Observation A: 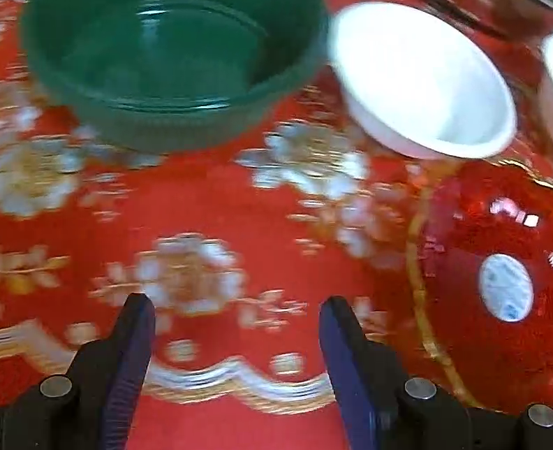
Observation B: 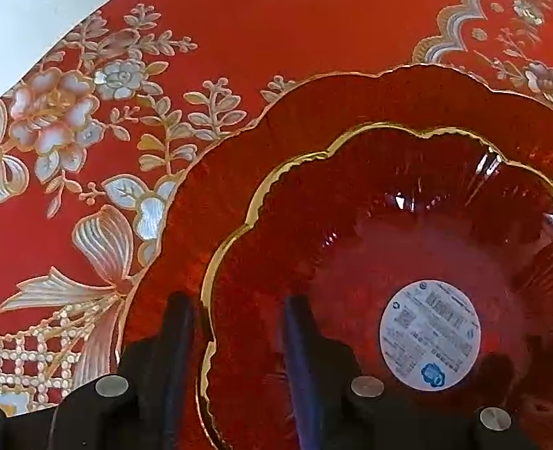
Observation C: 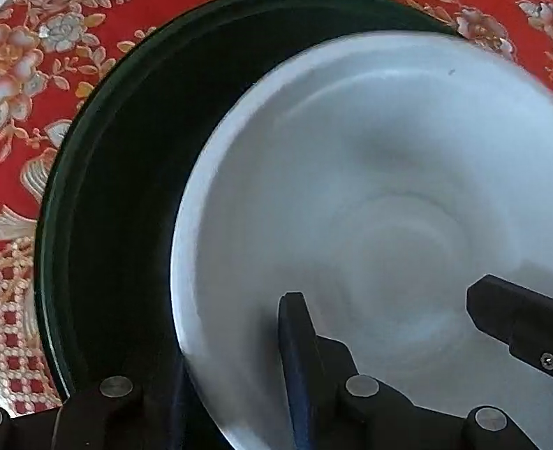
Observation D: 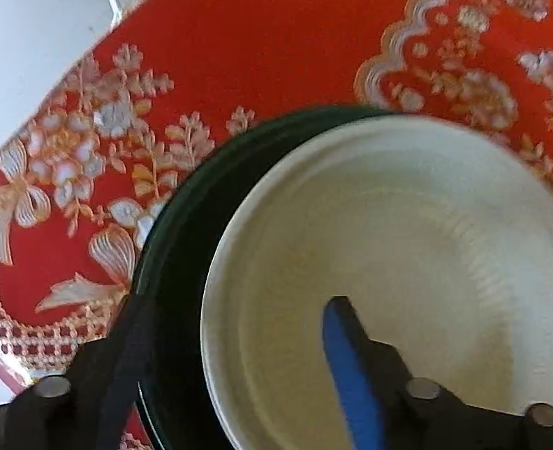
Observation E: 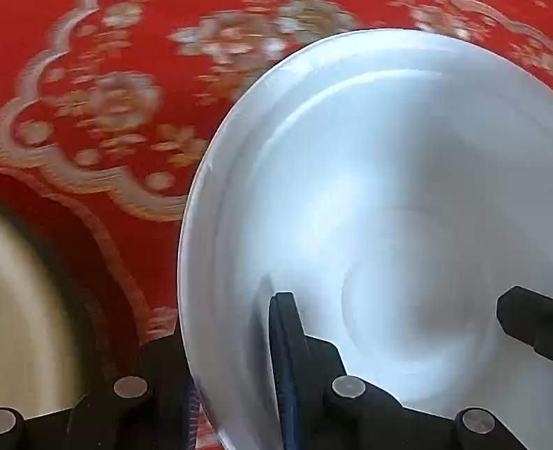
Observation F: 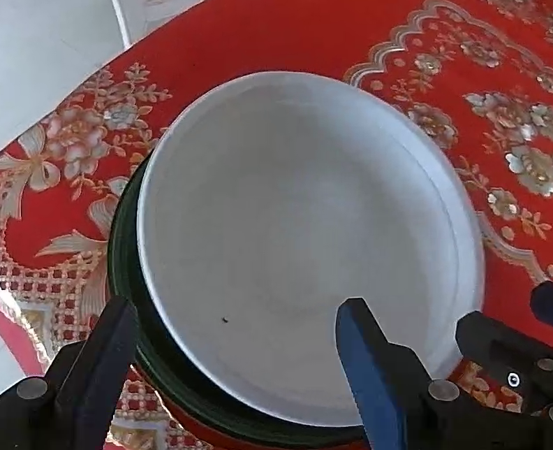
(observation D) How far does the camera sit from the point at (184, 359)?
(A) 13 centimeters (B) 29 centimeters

A

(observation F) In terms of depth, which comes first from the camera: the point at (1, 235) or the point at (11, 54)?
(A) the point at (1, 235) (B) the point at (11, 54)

A

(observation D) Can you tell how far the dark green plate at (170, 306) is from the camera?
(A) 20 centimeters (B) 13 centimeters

B

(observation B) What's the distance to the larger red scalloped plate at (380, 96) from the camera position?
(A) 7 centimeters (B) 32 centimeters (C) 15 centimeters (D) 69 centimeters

C

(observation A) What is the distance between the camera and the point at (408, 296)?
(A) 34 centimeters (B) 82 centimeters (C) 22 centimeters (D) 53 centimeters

C

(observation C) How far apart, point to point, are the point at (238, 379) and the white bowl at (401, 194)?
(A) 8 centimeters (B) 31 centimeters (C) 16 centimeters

A

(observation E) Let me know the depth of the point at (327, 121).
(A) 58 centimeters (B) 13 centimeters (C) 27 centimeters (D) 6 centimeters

B

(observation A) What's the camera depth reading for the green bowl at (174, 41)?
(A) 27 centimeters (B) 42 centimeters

A

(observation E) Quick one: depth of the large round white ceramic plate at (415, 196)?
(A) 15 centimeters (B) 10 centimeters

A

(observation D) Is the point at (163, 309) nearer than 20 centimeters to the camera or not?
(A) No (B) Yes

B

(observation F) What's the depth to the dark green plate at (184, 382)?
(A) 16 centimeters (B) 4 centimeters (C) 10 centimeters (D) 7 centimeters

A

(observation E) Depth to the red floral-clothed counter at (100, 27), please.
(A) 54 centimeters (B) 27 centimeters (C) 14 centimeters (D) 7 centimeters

B

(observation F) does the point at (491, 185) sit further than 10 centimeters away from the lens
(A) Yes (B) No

A

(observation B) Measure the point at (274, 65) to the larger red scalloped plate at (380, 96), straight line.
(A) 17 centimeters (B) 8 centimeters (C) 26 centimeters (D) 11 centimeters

B

